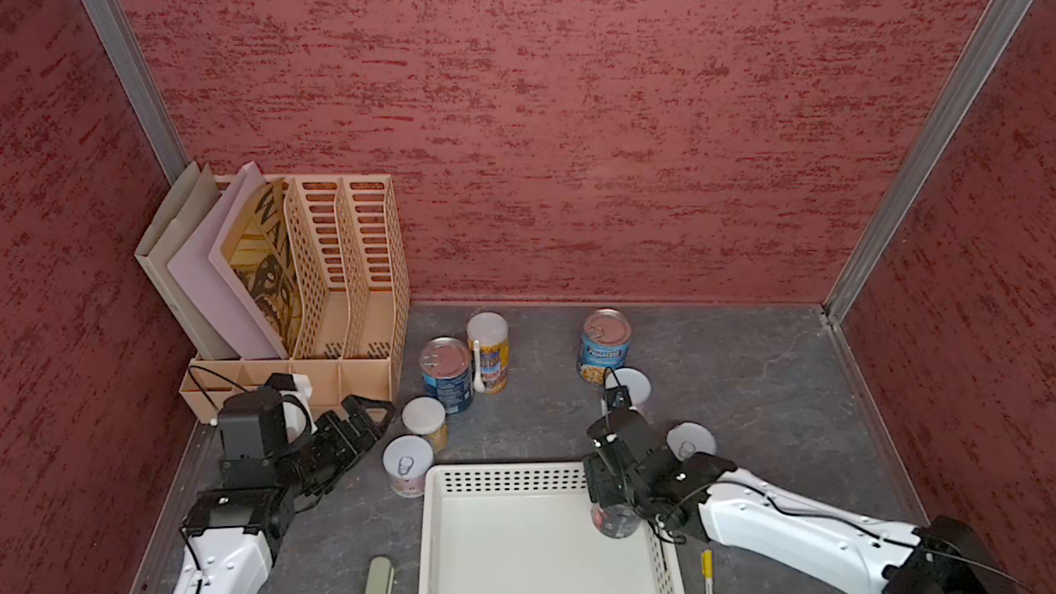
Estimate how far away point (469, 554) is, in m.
0.903
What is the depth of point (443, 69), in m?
0.903
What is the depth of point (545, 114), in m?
0.953
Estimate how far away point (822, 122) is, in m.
0.970
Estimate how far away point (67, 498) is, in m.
0.784
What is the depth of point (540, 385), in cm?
111.5
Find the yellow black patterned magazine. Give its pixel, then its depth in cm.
(262, 249), 100.4 cm
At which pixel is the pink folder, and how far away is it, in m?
(205, 267), 0.881 m
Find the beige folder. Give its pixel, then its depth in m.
(194, 194), 0.957 m
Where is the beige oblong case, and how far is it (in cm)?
(381, 572), 85.7 cm
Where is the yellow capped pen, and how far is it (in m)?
(709, 556), 0.899 m
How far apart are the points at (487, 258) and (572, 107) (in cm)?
33.1
